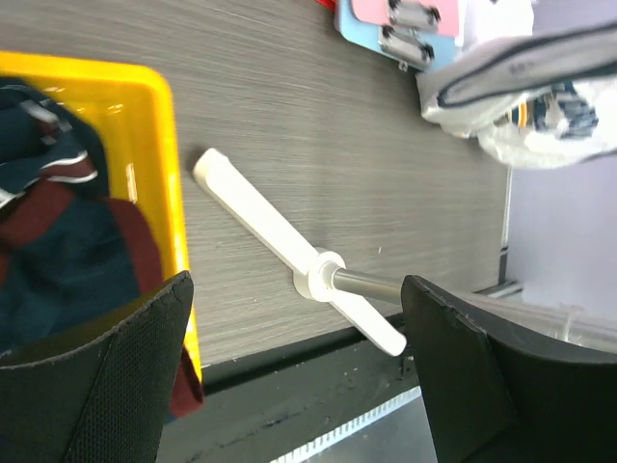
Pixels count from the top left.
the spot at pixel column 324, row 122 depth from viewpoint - 42 cm
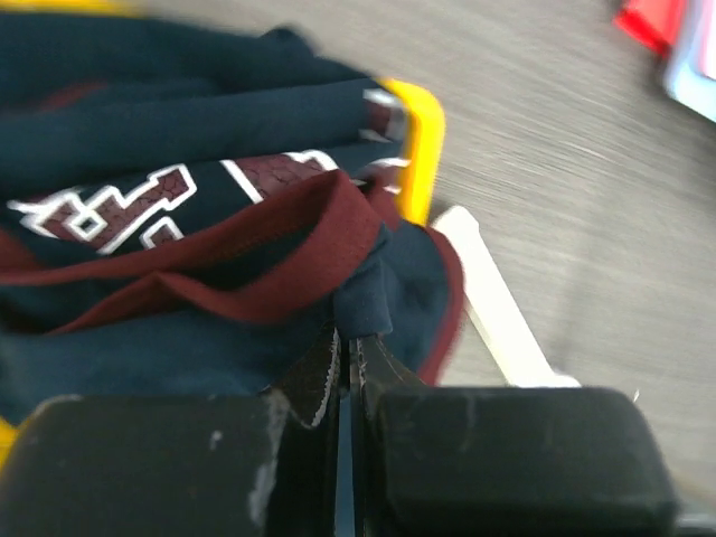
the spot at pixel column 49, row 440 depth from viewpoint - 3 cm
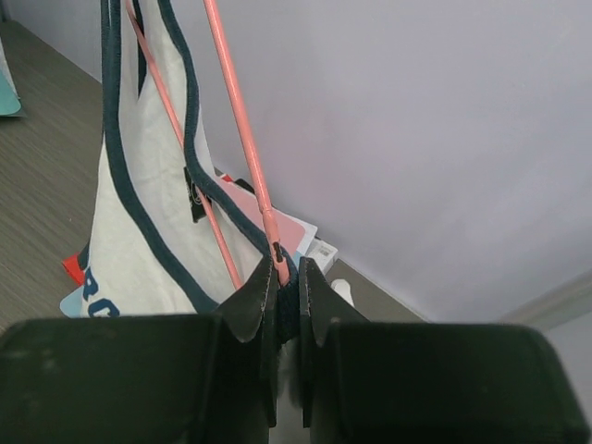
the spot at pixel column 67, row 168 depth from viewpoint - 61 cm
